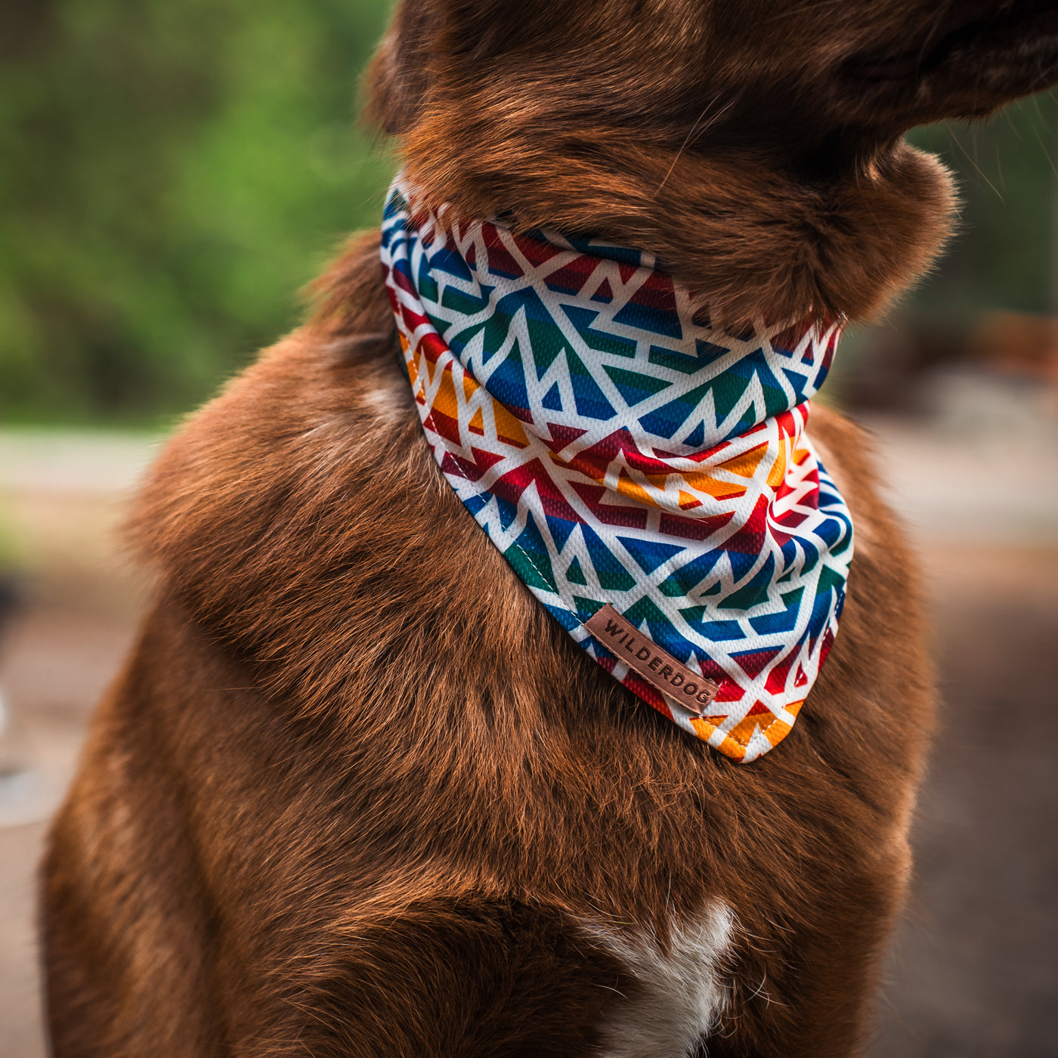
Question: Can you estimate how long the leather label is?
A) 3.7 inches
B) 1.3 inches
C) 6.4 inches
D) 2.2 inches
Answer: D) 2.2 inches

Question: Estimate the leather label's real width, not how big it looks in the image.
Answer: 0.5 inches

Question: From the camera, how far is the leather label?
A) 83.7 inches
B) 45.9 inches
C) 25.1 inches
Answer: C) 25.1 inches

